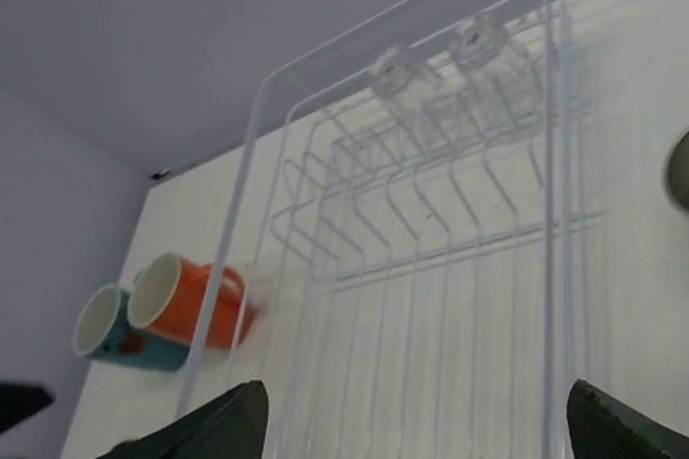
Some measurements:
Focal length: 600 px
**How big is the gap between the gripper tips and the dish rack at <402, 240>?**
410 mm.

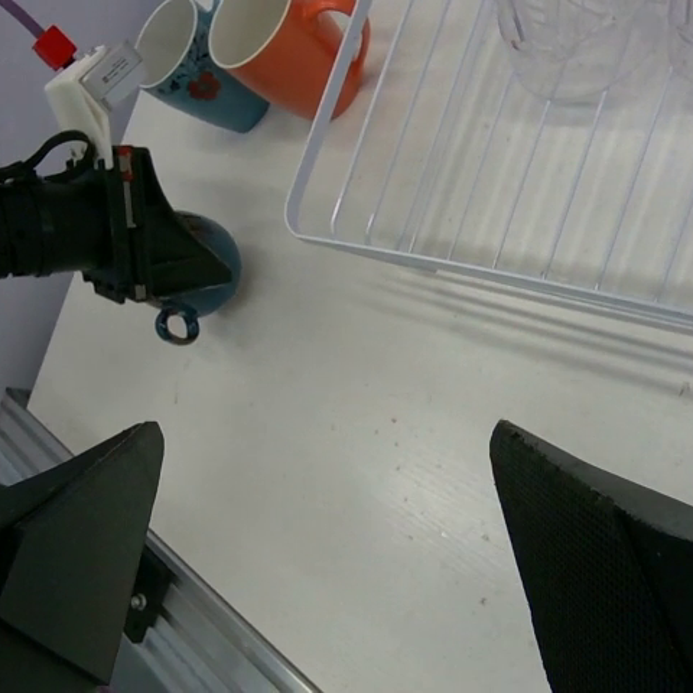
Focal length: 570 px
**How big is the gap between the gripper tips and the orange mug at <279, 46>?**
330 mm.

